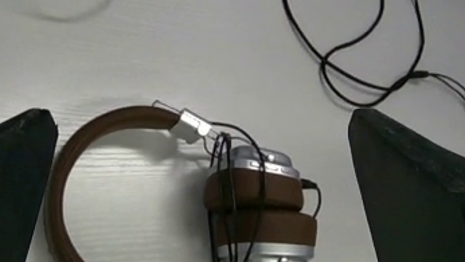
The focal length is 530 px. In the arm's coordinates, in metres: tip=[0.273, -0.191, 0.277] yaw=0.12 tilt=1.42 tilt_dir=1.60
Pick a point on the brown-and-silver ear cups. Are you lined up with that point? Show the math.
Brown-and-silver ear cups: pixel (260, 219)
Spot straight below the gripper: (16, 254)
Offset right in the image ≈ 0.152 m
Offset up in the image ≈ 0.025 m
Image right, in the arm's axes = (cos(yaw), sin(yaw)) = (cos(0.12), sin(0.12)) = (0.993, 0.120)
Image up, in the arm's axes = (-sin(yaw), cos(yaw)) = (-0.120, 0.993)
Move = offset right × image right + offset up × image up = 0.152 × (0.993, 0.120) + 0.025 × (-0.120, 0.993) = (0.148, 0.043) m
Target = tip + move = (0.273, -0.191) + (0.148, 0.043) = (0.421, -0.148) m
Length of the move = √(0.148² + 0.043²) = 0.154 m
Lined up (within 0.02 m)? 0.154 ≥ 0.02, so no
